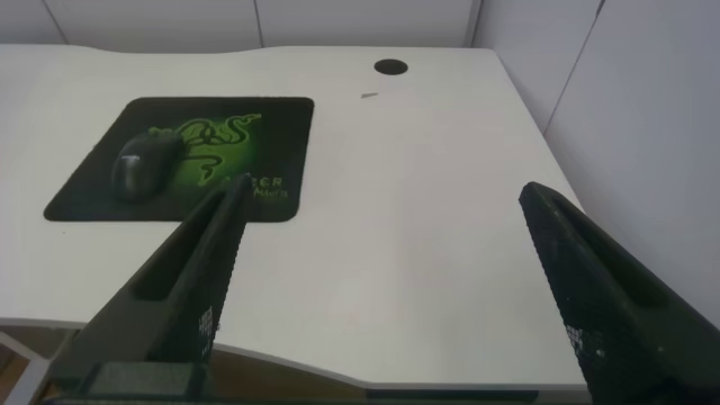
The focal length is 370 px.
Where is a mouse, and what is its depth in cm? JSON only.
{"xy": [151, 153], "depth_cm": 41.4}
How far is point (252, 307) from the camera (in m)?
0.322
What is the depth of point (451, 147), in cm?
47.7
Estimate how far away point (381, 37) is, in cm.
70.8
